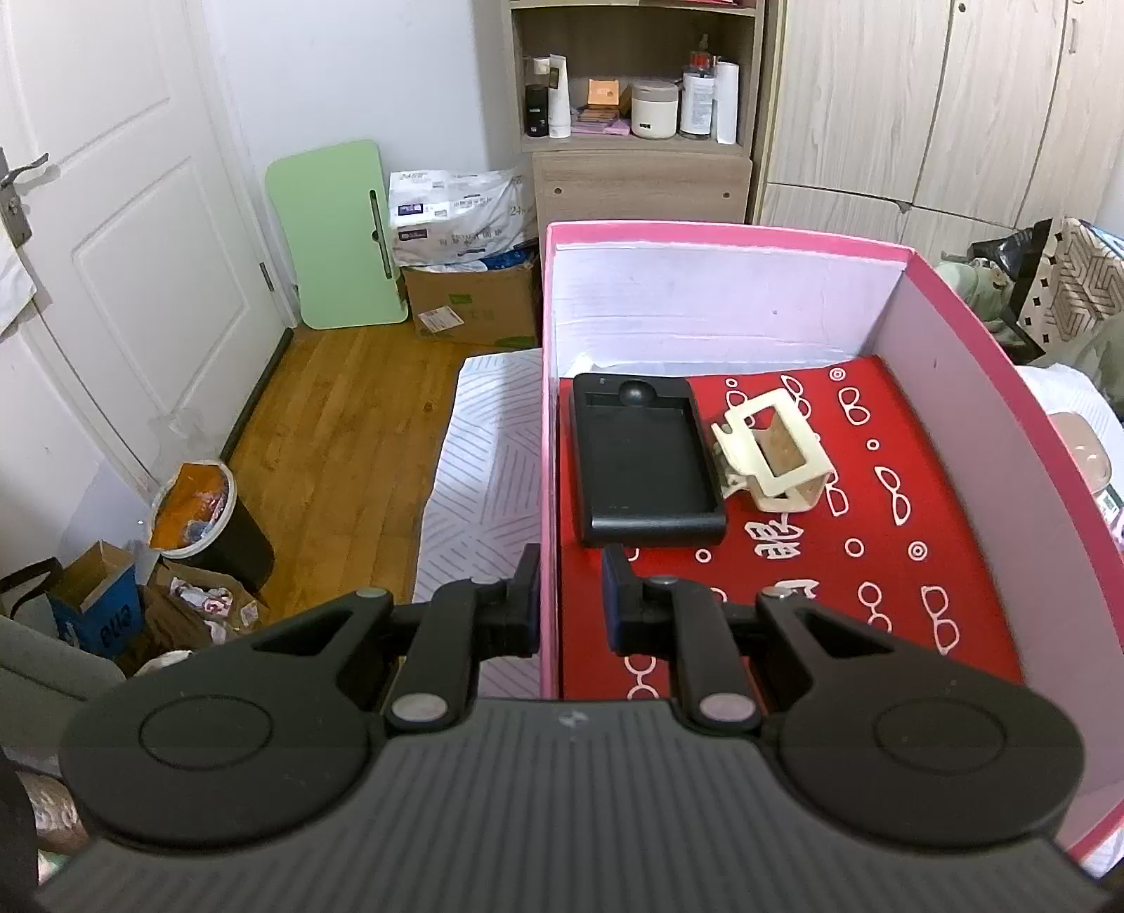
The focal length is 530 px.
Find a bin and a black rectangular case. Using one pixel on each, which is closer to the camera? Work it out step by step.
Bin: pixel (204, 520), depth ≈ 79.8 cm
Black rectangular case: pixel (643, 464), depth ≈ 23.2 cm
Comparison: 23.2 < 79.8
Answer: black rectangular case
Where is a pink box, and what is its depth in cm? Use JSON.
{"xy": [949, 338], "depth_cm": 21.6}
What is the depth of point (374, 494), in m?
1.14
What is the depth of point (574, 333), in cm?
28.1
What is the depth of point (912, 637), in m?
0.18
